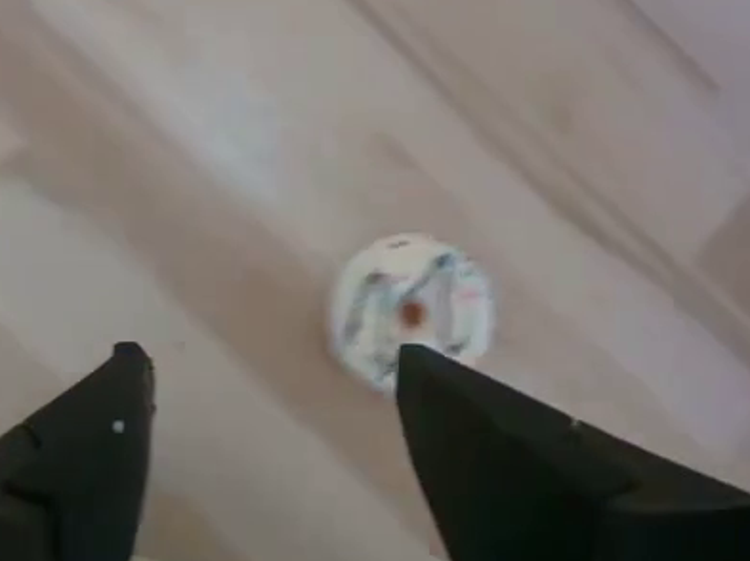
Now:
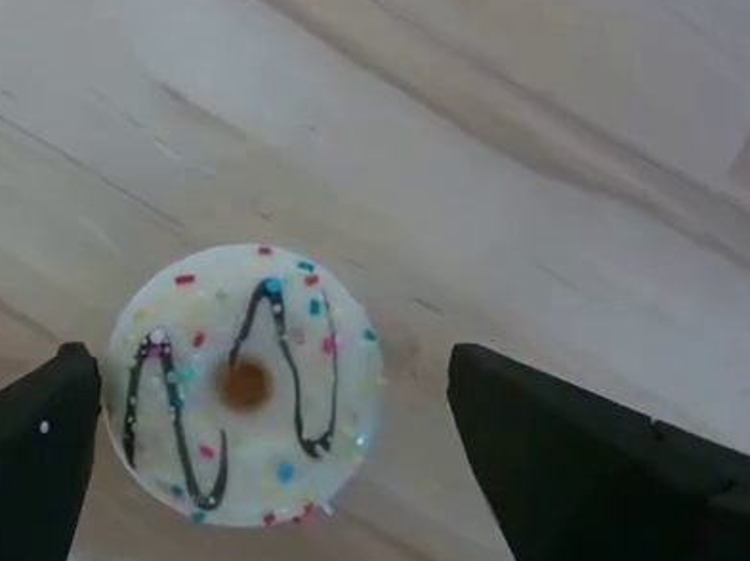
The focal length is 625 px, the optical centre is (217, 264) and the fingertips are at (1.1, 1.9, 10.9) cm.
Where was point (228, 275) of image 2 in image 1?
[420, 248]
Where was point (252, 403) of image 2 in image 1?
[414, 323]
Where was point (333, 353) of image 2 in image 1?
[470, 300]
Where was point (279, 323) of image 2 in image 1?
[446, 279]
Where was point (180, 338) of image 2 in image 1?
[388, 277]
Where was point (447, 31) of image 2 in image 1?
[549, 141]
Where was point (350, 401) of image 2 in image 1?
[474, 329]
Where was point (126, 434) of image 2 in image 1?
[349, 322]
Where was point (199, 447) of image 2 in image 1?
[387, 339]
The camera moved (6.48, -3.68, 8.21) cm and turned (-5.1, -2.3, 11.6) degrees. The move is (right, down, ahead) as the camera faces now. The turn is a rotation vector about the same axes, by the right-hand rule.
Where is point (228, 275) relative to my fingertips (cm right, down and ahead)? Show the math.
In image 1: (420, 248)
Lens distortion: small
With the camera's turn undone = (420, 248) rotated by (5.1, 2.3, -11.6) degrees = (437, 148)
Disparity in x = 437 − 228 = 209 px
Pixels from centre = 437 − 217 = 220 px
Depth = (focal length × move right − pixels from centre × move ahead) / disparity = (625 × 6.48 − 220 × 8.21) / 209 = (4050 − 1806.2) / 209 = 2243.8 / 209 = 10.7 cm
Right of the camera = (x − centre x) × depth / focal length = (228 − 217) × 10.7 / 625 = 0.2 cm
Down from the camera = (y − centre y) × depth / focal length = (275 − 264) × 10.7 / 625 = 0.2 cm
From the fingertips = (right, down, depth) − fingertips = (0.2, 0.2, 10.7) − (1.1, 1.9, 10.9) = (-0.9, -1.7, -0.2) cm
Would the fingertips close on that exact spot? maybe
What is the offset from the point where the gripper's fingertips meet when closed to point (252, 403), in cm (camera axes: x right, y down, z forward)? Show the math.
In image 1: (414, 323)
Lens distortion: small
With the camera's turn undone = (414, 323) rotated by (5.1, 2.3, -11.6) degrees = (444, 224)
Disparity in x = 444 − 252 = 192 px
Pixels from centre = 444 − 217 = 227 px
Depth = (focal length × move right − pixels from centre × move ahead) / disparity = (625 × 6.48 − 227 × 8.21) / 192 = (4050 − 1863.67) / 192 = 2186.33 / 192 = 11.4 cm
Right of the camera = (x − centre x) × depth / focal length = (252 − 217) × 11.4 / 625 = 0.6 cm
Down from the camera = (y − centre y) × depth / focal length = (403 − 264) × 11.4 / 625 = 2.5 cm
From the fingertips = (right, down, depth) − fingertips = (0.6, 2.5, 11.4) − (1.1, 1.9, 10.9) = (-0.5, 0.6, 0.5) cm
Would the fingertips close on that exact spot? yes
